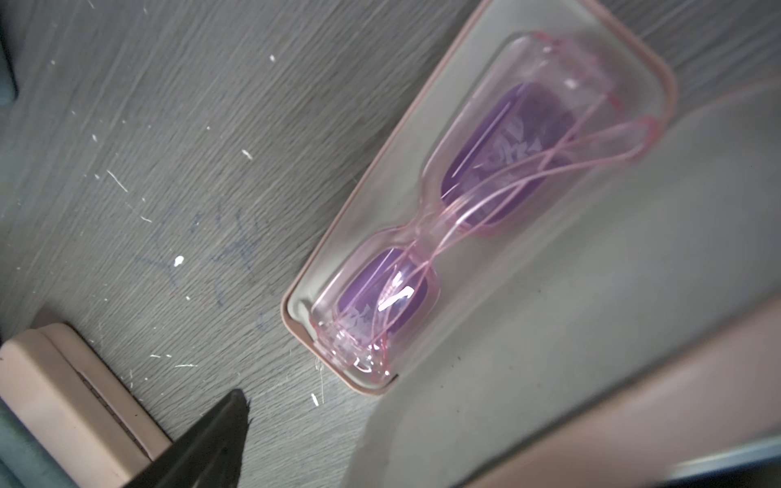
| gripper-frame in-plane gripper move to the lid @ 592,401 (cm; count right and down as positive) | 10, 3 |
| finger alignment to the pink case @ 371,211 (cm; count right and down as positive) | 0, -4 |
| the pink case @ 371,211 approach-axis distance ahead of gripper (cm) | 6 |
